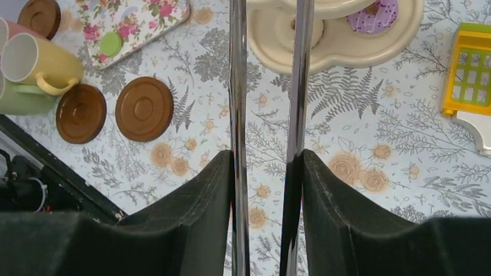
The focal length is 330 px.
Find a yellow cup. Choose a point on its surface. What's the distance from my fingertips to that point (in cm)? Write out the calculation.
Where the fingertips would meet: at (267, 156), depth: about 14.9 cm
Yellow cup: at (30, 61), depth: about 54.6 cm
Forward = object depth - fingertip depth = 54.6 - 14.9 = 39.7 cm
Right of the fingertips: about -39.7 cm
Down from the fingertips: about -10.6 cm
Straight-line distance = sqrt(forward^2 + right^2 + down^2) = sqrt(39.7^2 + (-39.7)^2 + (-10.6)^2) = 57.1 cm
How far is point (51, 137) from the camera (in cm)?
62.1
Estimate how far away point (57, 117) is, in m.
0.608
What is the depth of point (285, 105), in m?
0.485
